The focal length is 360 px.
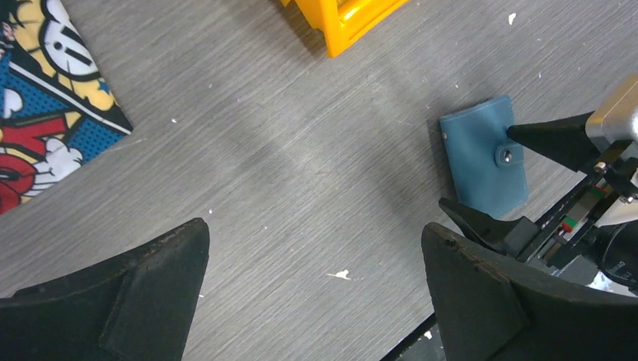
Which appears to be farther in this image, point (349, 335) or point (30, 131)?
point (349, 335)

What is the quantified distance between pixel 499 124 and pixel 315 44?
175 mm

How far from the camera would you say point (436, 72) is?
0.310 meters

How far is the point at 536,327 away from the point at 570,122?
249 mm

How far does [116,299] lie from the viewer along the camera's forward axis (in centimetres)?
8.1

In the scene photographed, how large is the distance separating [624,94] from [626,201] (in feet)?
0.196

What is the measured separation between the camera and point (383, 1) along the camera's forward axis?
0.812 feet

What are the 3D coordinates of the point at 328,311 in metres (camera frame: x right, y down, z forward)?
(0.008, 0.118, 0.318)

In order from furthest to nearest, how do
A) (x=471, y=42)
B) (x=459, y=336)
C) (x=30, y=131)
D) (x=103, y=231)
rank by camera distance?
(x=471, y=42) > (x=103, y=231) > (x=30, y=131) > (x=459, y=336)

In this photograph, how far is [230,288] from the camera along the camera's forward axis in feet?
0.948

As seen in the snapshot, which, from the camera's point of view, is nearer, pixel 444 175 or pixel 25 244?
pixel 25 244

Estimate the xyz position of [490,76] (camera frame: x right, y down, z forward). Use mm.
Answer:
(157, -96, 326)

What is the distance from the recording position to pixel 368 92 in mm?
295

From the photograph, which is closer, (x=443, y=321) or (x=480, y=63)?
(x=443, y=321)

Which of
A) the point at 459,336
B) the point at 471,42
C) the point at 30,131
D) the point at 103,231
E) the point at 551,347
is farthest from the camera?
the point at 471,42

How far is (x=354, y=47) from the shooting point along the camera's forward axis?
0.286 m

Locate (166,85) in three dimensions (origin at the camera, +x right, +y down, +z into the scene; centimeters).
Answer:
(-10.8, -6.8, 25.3)

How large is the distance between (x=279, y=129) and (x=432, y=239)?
17.6 centimetres

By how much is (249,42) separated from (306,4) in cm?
5.3

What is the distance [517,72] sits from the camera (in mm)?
334

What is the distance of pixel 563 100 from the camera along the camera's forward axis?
35.4cm

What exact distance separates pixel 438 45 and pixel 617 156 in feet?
0.604

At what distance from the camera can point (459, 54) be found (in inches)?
12.33
